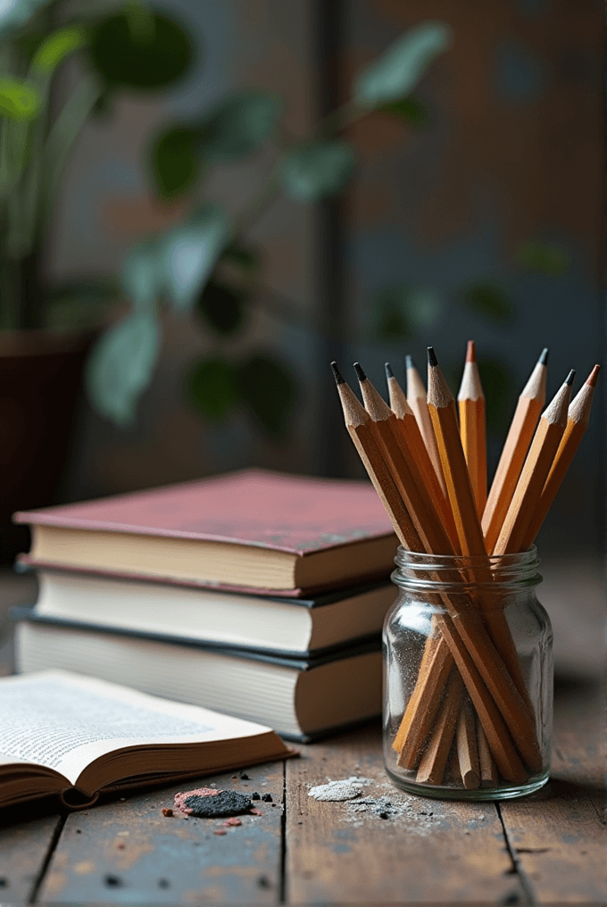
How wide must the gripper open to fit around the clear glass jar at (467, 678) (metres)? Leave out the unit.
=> 0.064
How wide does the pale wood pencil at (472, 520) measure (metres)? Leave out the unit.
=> 0.008
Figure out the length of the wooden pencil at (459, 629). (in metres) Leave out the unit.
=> 0.170
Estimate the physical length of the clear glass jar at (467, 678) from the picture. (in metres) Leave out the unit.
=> 0.093
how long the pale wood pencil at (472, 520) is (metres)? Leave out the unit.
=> 0.160
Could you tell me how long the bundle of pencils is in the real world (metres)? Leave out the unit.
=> 0.170
